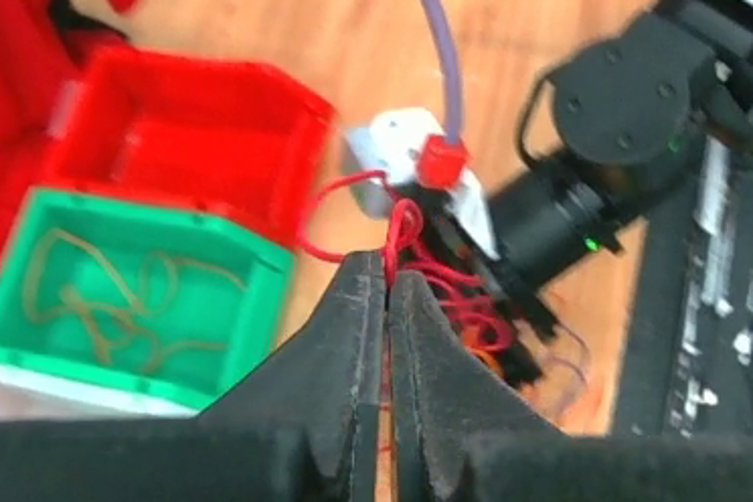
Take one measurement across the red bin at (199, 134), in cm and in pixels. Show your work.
Real size ≈ 18.3 cm
Opposite edges: (73, 103), (318, 167)
Size in pixels = √((318 − 73)² + (167 − 103)²) = 253 px
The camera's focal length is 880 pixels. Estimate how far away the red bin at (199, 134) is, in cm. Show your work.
Distance from the camera = focal length × real size ÷ size in pixels = 880 × 18.3 ÷ 253 = 63.7 cm
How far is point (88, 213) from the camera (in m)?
0.597
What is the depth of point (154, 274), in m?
0.645
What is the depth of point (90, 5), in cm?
77.3
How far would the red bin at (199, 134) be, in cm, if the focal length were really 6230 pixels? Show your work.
Distance from the camera = focal length × real size ÷ size in pixels = 6230 × 18.3 ÷ 253 = 450.6 cm
